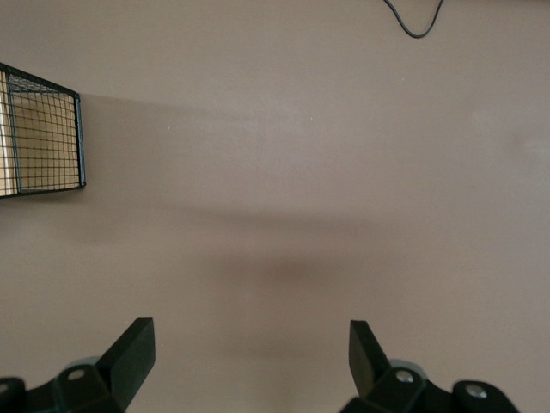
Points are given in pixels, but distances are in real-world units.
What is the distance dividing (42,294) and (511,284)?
84.4 cm

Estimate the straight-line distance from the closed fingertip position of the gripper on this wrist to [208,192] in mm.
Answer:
427

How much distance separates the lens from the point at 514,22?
1.767 ft

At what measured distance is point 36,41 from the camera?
531 millimetres

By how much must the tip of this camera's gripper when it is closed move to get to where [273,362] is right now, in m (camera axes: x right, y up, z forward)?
(0.004, -0.225, 0.445)

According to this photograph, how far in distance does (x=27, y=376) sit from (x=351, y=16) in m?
0.849

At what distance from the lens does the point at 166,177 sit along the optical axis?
564mm

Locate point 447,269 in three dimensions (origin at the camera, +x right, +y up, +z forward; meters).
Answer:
(0.305, -0.111, 0.592)

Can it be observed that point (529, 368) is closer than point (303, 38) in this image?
No

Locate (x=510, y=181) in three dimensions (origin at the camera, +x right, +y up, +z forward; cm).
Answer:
(40.6, 4.6, 57.3)

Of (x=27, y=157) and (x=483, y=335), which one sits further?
(x=483, y=335)

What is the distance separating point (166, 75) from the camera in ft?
1.776

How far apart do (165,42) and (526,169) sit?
64.6cm

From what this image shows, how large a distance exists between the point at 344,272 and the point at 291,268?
9.3 cm

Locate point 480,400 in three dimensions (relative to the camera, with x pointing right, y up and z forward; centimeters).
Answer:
(5.7, -5.4, 9.2)

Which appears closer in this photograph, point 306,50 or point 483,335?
point 306,50

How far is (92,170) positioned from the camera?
560mm

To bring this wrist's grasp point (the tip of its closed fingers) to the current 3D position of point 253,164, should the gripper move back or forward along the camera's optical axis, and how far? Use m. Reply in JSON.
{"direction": "forward", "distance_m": 0.399}

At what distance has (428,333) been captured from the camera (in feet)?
1.991

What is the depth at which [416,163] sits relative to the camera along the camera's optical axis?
0.567 meters

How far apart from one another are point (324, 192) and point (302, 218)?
0.193 ft

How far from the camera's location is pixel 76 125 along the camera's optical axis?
1.778 feet

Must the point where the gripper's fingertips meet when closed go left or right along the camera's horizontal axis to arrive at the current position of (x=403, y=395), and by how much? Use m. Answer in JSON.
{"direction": "right", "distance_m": 0.048}

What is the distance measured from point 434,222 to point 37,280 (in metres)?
0.708

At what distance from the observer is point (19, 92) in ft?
1.709
